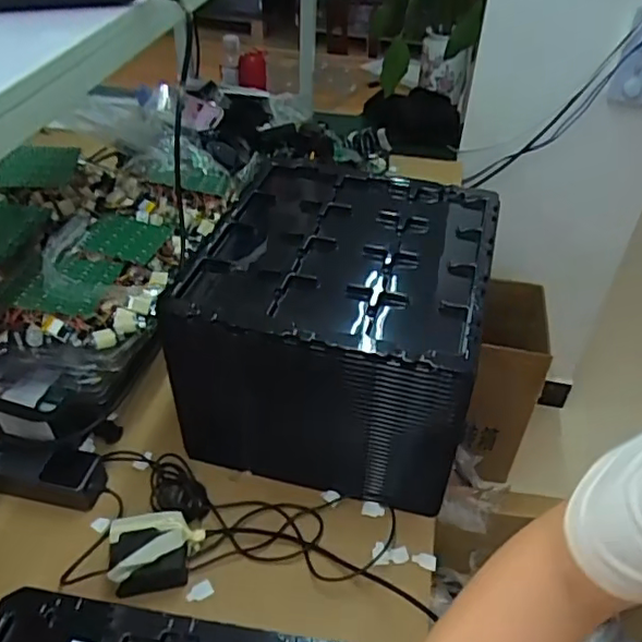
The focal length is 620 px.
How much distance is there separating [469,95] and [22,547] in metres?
1.38

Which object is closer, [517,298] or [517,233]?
[517,233]

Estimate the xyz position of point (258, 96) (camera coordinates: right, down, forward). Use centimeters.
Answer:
(-13.4, -48.6, 136.1)

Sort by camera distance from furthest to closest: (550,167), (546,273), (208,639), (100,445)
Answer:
(546,273) → (550,167) → (100,445) → (208,639)

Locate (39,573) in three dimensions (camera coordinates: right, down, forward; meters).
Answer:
(-0.311, 0.281, 0.681)

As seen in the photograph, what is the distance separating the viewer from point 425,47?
57.71 inches

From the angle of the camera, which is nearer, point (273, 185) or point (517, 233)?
point (273, 185)

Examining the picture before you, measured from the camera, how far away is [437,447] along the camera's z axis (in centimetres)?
66.5

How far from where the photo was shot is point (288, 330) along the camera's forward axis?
2.017 feet

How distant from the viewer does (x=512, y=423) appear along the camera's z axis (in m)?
1.49

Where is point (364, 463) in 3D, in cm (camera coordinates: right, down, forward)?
(5.1, 16.8, 71.3)

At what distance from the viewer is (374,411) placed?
2.154 feet

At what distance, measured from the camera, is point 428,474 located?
2.279 feet

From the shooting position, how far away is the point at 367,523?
72.9 cm

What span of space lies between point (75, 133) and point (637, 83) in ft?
3.34

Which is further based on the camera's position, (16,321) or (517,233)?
(517,233)

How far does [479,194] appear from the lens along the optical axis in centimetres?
82.3

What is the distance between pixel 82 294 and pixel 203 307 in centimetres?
17.8

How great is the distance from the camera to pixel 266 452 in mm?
742

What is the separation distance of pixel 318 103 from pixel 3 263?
1026 millimetres

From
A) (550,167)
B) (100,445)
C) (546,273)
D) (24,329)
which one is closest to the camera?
(24,329)

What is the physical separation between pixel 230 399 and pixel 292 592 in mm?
223

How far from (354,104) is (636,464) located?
1.39 m
